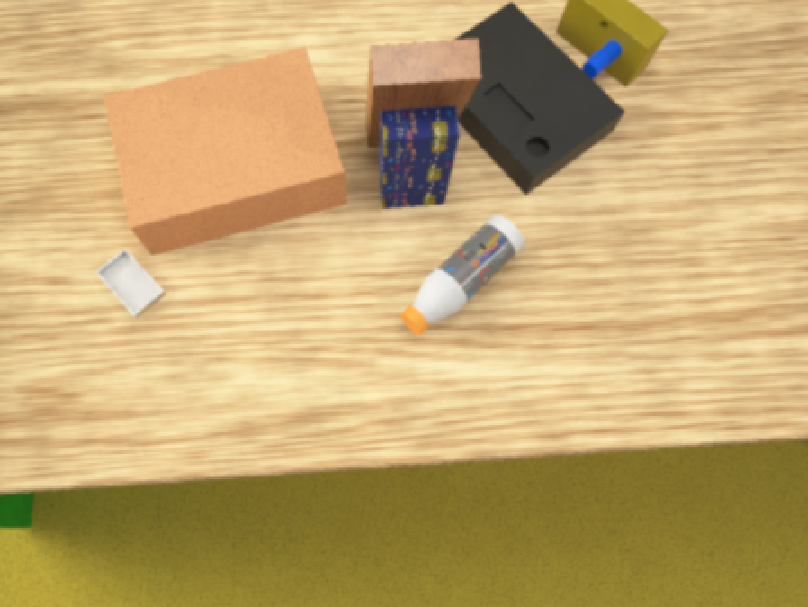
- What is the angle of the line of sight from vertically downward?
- 19 degrees
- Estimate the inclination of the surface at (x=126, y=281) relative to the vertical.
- 89 degrees
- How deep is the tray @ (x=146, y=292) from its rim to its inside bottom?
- 0.008 m
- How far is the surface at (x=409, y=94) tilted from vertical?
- 19 degrees
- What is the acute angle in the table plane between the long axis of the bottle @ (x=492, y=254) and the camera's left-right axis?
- 45 degrees
